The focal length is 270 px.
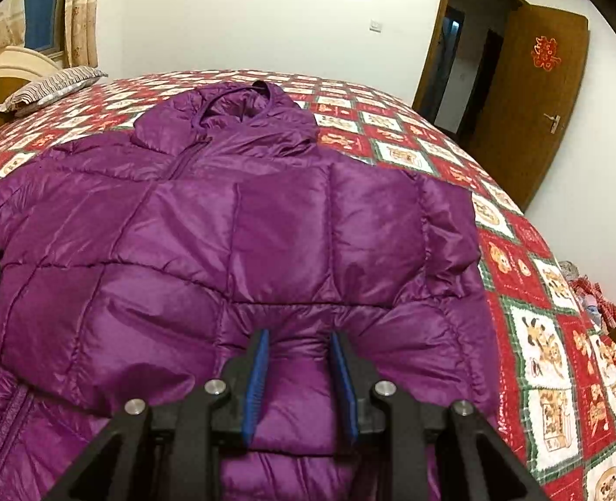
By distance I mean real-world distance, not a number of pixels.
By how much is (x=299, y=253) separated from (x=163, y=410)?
3.37 inches

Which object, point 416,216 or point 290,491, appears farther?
point 416,216

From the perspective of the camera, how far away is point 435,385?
0.092 meters

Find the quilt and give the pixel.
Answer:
(554, 321)

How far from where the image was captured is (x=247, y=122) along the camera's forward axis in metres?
0.271

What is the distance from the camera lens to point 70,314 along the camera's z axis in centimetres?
7.8

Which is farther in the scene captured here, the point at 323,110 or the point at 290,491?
the point at 323,110

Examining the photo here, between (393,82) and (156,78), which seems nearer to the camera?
(156,78)

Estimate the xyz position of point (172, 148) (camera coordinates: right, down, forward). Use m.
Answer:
(-0.123, -0.098, 0.214)

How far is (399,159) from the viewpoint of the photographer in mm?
325

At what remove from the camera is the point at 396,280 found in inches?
4.86

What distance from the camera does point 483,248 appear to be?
0.212 metres

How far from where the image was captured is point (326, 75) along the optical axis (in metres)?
1.623

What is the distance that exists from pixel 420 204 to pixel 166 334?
0.477ft

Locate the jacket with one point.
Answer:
(215, 243)

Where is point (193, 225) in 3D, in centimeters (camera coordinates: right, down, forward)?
(-5.6, -1.3, 12.4)

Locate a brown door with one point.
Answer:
(533, 104)

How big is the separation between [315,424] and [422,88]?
228.9cm

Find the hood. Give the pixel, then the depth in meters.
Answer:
(232, 112), 0.304 meters

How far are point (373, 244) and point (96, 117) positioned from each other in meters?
0.586

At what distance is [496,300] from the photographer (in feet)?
0.542
